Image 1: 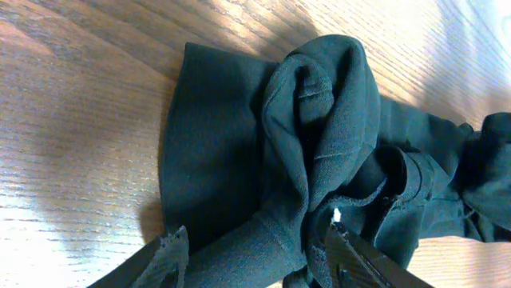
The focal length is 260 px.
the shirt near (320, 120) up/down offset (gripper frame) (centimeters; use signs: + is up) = 2
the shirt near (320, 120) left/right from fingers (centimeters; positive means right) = 4
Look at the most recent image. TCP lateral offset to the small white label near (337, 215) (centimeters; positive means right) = 5
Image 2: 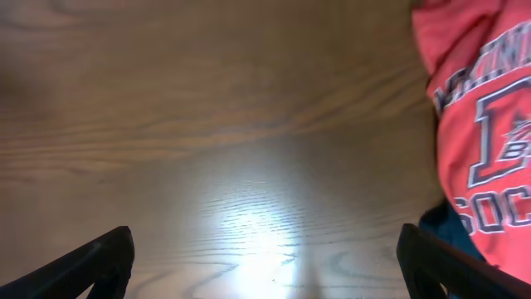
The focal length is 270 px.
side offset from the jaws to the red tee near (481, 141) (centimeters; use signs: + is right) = 25
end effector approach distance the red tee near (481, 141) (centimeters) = 21
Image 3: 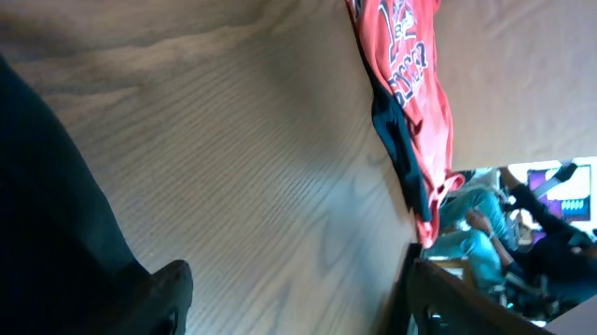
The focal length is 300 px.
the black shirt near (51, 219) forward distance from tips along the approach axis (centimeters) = 3
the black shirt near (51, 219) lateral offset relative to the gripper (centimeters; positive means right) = -10
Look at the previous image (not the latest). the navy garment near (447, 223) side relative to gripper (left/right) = right
